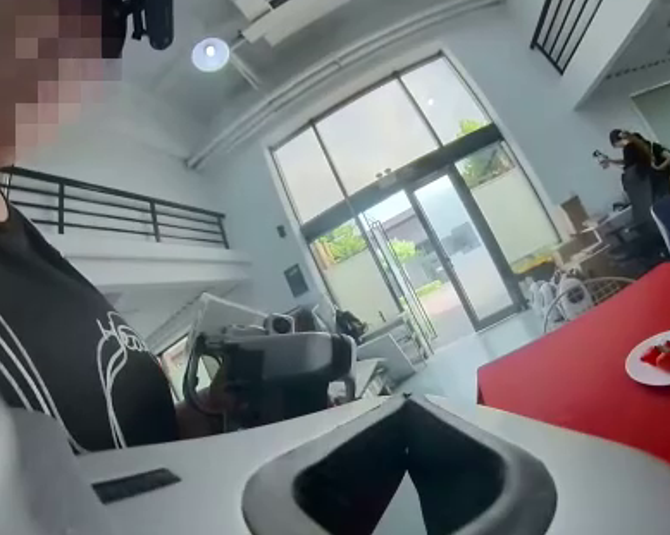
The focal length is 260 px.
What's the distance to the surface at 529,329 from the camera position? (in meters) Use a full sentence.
In this image, the depth of the surface at 529,329 is roughly 2.32 m.
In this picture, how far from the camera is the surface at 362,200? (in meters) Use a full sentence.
The picture puts the surface at 362,200 at a depth of 3.93 m.
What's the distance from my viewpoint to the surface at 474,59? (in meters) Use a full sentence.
The surface at 474,59 appears at a camera distance of 3.02 m.
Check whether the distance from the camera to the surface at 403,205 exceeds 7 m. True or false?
False
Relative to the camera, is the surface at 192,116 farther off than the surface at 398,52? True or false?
True
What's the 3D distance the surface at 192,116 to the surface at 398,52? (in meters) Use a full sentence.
A straight line from the surface at 192,116 to the surface at 398,52 would be 3.92 m long.
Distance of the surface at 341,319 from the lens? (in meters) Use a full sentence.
The distance between the camera and the surface at 341,319 comes out to 3.42 m.
